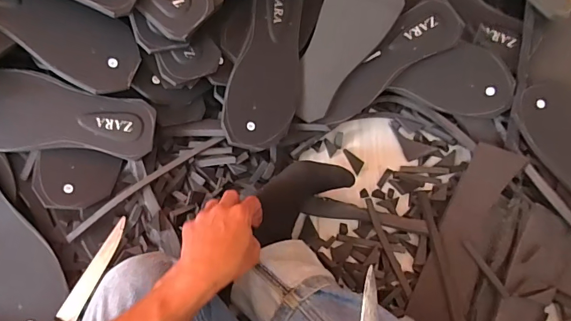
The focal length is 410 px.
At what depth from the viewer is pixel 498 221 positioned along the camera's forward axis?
1.913 feet

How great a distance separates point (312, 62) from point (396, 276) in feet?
1.03

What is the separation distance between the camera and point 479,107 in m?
0.63

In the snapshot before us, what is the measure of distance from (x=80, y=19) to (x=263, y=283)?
0.39m

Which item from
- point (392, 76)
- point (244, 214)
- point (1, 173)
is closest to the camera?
point (244, 214)

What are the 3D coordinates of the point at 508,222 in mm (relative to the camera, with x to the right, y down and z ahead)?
(294, 83, 579)

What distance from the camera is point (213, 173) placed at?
1.864ft

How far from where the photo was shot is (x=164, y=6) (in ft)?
1.64

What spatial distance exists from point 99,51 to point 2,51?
11.0cm

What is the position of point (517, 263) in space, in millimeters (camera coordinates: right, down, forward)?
(292, 132, 552)

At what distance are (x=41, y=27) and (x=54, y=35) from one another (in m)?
0.02

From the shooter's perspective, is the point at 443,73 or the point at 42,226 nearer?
the point at 42,226

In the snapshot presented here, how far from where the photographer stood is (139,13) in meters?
0.50

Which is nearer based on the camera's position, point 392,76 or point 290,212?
point 290,212

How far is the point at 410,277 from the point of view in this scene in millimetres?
560

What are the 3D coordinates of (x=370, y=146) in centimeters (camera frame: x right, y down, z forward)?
(12.9, -2.1, 65.0)

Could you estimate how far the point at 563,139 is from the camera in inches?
24.13

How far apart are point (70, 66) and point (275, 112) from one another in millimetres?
268

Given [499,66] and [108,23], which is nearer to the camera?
[108,23]

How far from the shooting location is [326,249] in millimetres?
571

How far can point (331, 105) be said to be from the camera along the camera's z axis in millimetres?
599

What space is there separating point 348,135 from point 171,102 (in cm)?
27.6

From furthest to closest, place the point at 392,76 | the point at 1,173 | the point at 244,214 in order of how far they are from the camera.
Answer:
the point at 392,76 → the point at 1,173 → the point at 244,214
